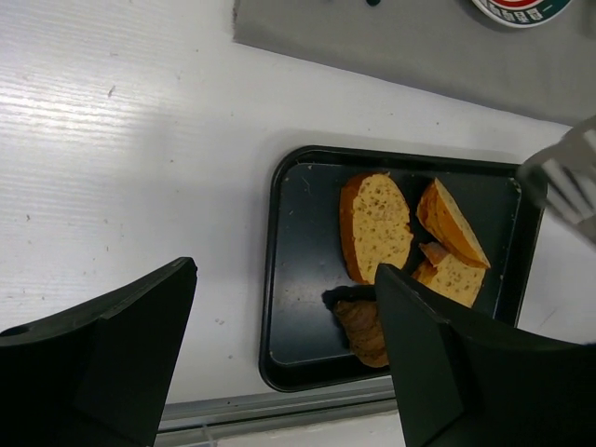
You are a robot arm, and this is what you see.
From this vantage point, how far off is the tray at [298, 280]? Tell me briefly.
Around 0.363 m.
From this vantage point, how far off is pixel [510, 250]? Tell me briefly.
Around 0.461 m.
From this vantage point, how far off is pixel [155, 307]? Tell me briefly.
Around 0.108 m.
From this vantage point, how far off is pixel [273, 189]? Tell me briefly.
Around 0.308 m.
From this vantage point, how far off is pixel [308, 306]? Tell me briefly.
Around 0.374 m.
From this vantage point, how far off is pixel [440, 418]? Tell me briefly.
Around 0.084 m.
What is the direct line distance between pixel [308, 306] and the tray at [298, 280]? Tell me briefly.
~0.032 m
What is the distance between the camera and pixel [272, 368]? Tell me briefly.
About 0.368 m.
